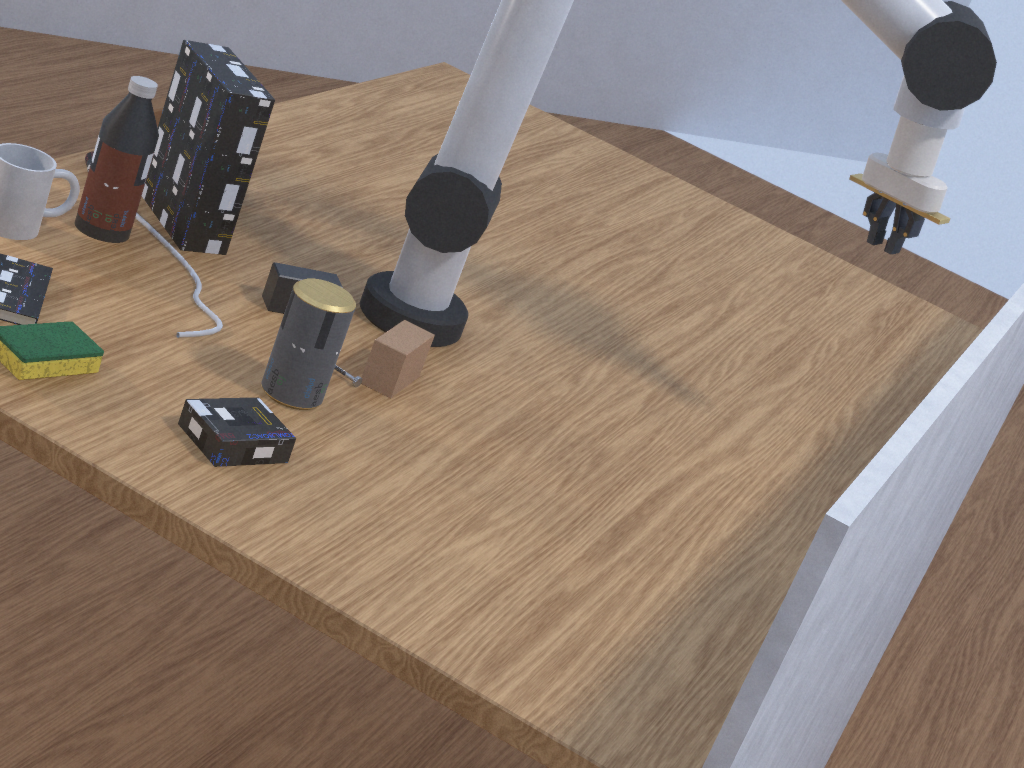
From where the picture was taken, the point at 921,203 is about 6.9 ft away.
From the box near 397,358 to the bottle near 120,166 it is 1.3 ft.
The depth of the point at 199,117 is 7.3 ft.
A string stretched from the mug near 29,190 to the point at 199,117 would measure 0.7 ft.
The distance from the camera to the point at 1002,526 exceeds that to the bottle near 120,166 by 8.0 ft.
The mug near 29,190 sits 6.9 ft from the camera.
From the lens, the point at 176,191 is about 7.4 ft away.
